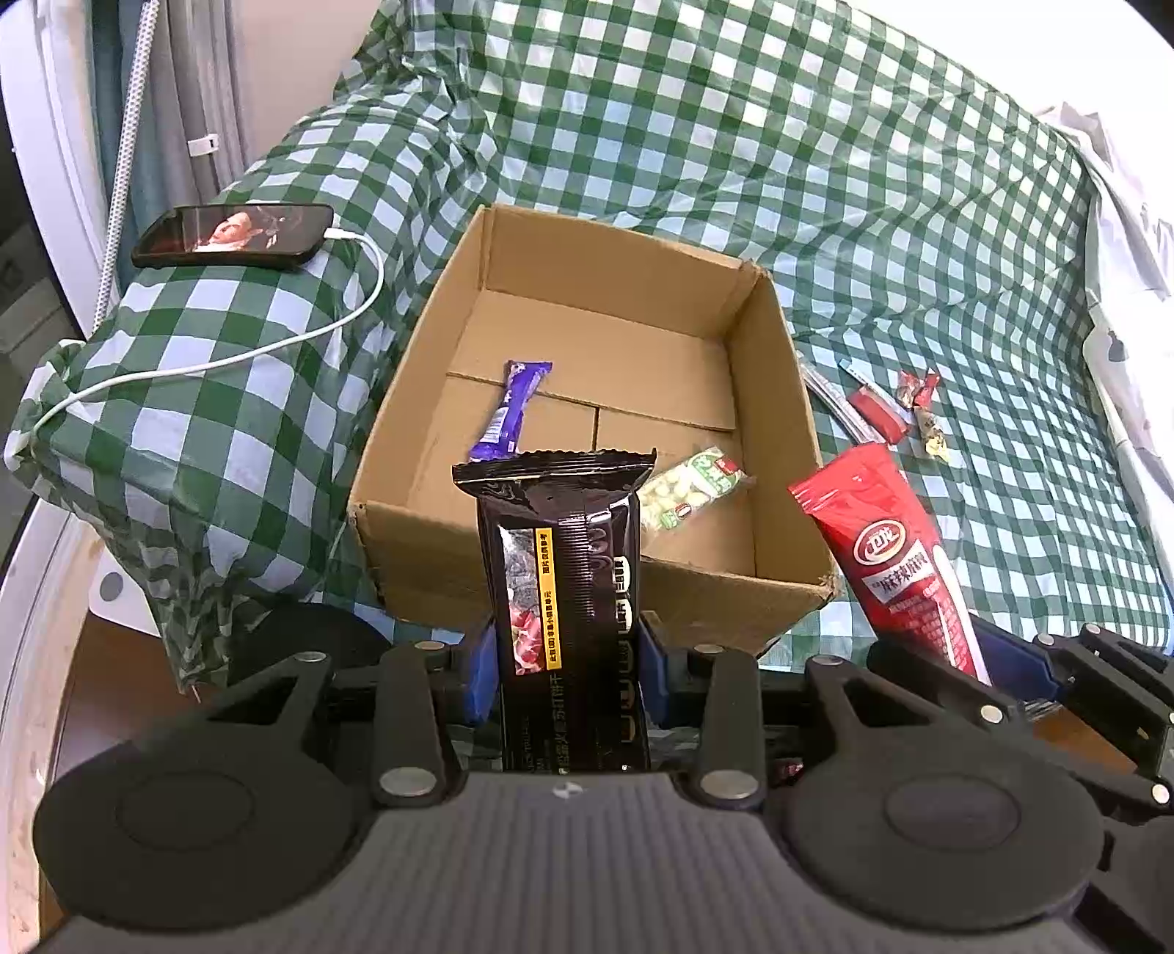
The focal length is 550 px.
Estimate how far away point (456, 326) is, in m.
0.463
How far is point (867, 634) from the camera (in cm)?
41.2
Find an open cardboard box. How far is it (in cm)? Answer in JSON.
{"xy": [412, 412], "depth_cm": 36.2}
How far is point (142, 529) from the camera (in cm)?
25.0
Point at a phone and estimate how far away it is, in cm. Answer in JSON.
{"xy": [232, 235], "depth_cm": 31.5}
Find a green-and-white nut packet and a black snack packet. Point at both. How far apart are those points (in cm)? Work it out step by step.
Green-and-white nut packet: at (690, 492), depth ≈ 40.0 cm
Black snack packet: at (562, 580), depth ≈ 13.5 cm
Offset in the image plane ≈ 9.3 cm
Depth offset = 40.0 - 13.5 = 26.5 cm
Total distance = sqrt(offset in the image plane^2 + depth offset^2) = sqrt(9.3^2 + 26.5^2) = 28.1 cm
